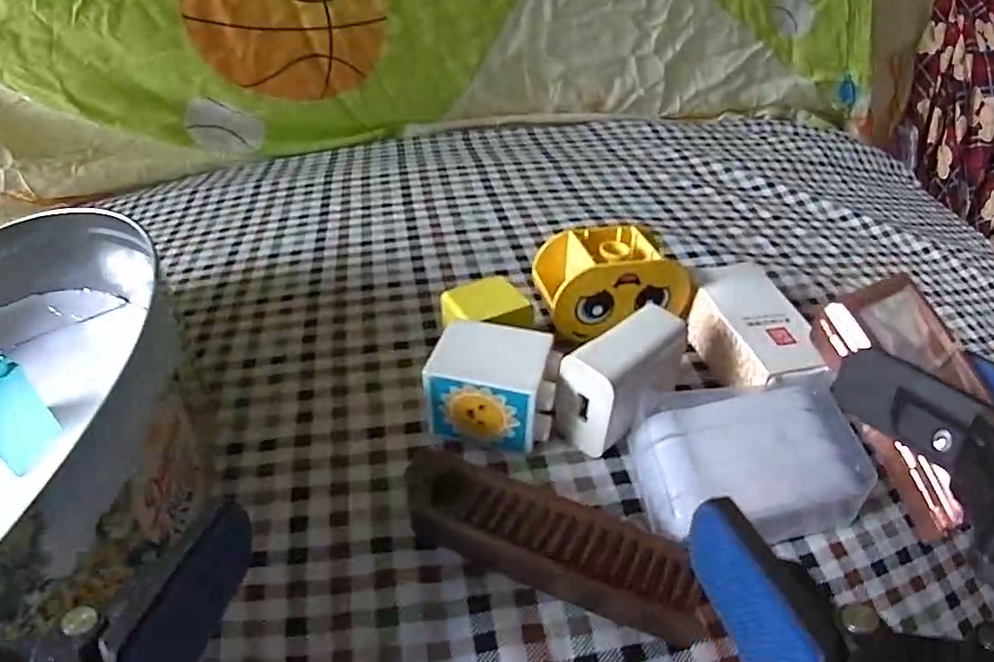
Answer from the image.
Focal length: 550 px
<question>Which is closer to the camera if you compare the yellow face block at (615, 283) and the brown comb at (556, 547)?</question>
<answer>The brown comb.</answer>
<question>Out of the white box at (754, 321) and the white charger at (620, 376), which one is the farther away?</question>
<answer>The white box.</answer>
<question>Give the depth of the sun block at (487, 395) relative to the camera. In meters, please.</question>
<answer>0.177 meters.</answer>
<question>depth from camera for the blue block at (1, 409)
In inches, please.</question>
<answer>6.2 inches.</answer>
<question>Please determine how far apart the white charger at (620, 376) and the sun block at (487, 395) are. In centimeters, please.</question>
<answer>4.3 centimeters.</answer>
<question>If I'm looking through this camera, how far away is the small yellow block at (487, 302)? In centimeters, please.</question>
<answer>21.2 centimeters.</answer>
